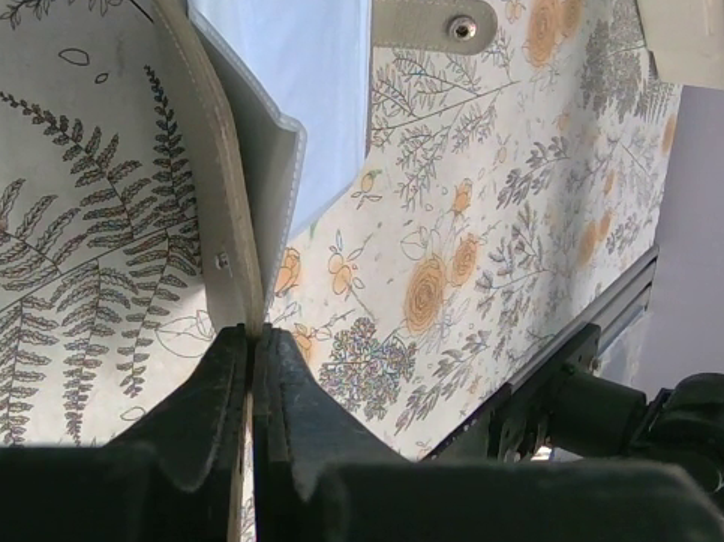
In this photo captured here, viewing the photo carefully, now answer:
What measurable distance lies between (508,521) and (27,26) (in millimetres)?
156

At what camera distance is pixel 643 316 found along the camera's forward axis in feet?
2.589

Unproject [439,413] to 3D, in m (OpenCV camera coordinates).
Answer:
(0.044, 0.085, 0.393)

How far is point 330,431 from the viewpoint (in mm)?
85

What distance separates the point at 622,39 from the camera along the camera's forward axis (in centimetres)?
50.6

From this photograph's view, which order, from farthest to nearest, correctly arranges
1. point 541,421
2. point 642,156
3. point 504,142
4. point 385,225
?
point 642,156
point 541,421
point 504,142
point 385,225

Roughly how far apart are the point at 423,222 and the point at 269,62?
162mm

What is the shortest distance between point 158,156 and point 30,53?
47 millimetres

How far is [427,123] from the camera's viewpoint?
0.999ft

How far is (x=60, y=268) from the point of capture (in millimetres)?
164

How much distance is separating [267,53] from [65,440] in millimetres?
125

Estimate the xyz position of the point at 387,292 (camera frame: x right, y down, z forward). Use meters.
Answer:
(0.011, 0.010, 0.310)

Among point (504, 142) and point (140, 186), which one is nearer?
point (140, 186)

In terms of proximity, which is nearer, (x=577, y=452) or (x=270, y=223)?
(x=270, y=223)

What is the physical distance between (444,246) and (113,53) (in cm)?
21.8

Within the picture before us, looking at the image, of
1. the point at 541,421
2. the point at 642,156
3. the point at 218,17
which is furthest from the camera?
the point at 642,156

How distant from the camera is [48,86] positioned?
0.150 m

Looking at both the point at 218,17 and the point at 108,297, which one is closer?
the point at 218,17

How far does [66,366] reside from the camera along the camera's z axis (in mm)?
172

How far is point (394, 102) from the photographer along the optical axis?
277mm

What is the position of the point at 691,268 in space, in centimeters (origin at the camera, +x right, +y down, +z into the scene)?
(35.5, -0.3, 76.2)

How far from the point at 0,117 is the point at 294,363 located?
9.4 centimetres

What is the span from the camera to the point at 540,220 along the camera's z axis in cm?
45.4
